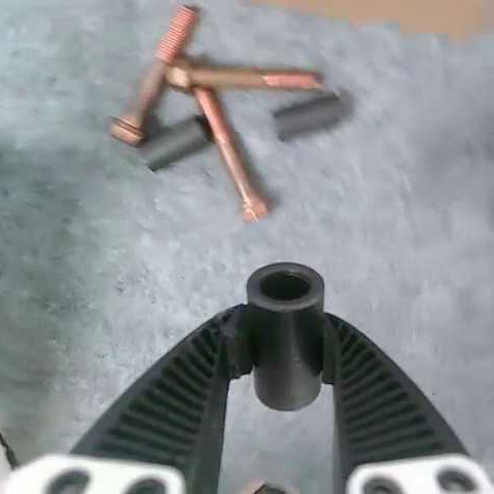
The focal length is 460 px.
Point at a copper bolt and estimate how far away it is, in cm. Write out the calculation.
Location: (253, 206)
Opposite edges: (196, 86), (257, 219)
Apparent size = sqrt((257 - 196)**2 + (219 - 86)**2) = 146 px
Physical size ~ 7.5 cm
Depth = focal length * physical size / apparent size = 460 * 7.5 / 146 = 23.6 cm
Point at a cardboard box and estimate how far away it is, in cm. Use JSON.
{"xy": [457, 20], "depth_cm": 24.1}
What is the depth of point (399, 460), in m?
0.080
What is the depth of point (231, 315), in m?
0.128
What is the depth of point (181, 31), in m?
0.235
